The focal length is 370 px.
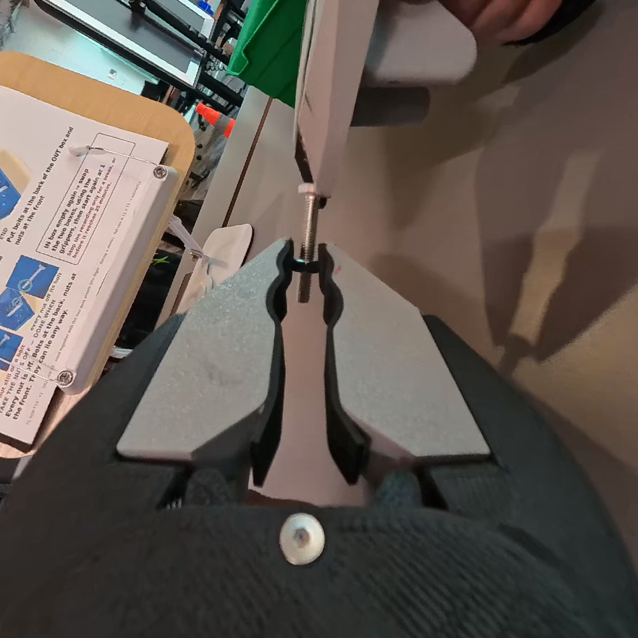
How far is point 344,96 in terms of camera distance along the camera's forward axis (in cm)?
11.3

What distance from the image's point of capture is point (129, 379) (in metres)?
0.078

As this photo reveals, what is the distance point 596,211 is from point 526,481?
13.0 cm

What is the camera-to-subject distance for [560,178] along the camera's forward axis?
0.527 feet

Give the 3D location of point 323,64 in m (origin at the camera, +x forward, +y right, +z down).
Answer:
(0.111, 0.001, -0.082)

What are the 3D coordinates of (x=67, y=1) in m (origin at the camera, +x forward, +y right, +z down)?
(0.629, -0.479, -0.606)

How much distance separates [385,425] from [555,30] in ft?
0.648

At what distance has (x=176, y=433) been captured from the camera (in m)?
0.069

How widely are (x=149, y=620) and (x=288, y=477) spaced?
0.205 m

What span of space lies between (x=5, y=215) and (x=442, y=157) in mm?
368

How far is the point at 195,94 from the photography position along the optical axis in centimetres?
438.3

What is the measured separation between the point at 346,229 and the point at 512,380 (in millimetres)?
162

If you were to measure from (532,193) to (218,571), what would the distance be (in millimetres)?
185

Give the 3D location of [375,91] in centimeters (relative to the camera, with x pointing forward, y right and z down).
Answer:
(15.0, 2.4, -9.8)

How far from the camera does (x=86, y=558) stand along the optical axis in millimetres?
51

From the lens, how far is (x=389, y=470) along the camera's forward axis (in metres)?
0.070

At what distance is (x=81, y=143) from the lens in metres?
0.330

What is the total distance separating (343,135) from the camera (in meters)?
0.119
